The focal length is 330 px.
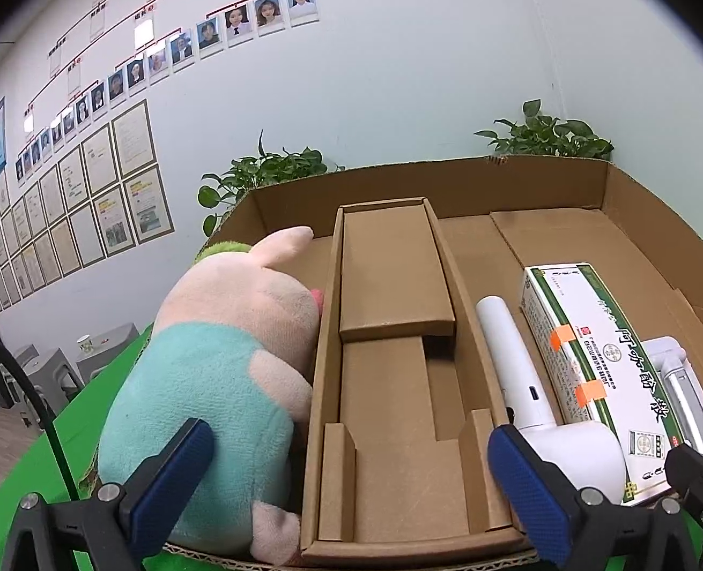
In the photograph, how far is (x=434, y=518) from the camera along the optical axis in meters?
0.108

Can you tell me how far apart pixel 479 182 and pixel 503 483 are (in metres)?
0.333

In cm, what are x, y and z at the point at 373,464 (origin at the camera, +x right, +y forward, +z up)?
(1.0, 13.6, -8.2)

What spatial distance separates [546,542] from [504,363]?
12.8 cm

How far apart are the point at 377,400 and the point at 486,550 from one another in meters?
0.099

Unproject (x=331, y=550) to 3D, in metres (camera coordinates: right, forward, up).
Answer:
(-0.007, 0.087, -0.090)

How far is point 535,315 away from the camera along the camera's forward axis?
0.210 metres

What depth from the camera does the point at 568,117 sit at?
93.8 centimetres

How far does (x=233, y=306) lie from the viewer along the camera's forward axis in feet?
0.516

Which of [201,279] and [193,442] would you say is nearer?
[193,442]

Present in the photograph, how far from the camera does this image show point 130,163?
1214mm

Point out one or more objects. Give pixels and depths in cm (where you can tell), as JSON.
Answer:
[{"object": "grey phone stand", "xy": [680, 385]}, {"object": "brown cardboard insert", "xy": [391, 363], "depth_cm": 18.6}, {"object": "shallow cardboard box", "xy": [632, 213]}, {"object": "white hair dryer", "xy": [535, 401], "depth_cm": 14.3}]

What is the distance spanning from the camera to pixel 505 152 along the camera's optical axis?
1.021m

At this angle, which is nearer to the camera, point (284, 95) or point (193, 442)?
point (193, 442)

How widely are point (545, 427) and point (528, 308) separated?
0.383ft

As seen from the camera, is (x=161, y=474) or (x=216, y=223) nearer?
(x=161, y=474)

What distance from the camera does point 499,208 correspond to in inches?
14.25

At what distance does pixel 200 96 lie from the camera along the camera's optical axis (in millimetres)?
1103
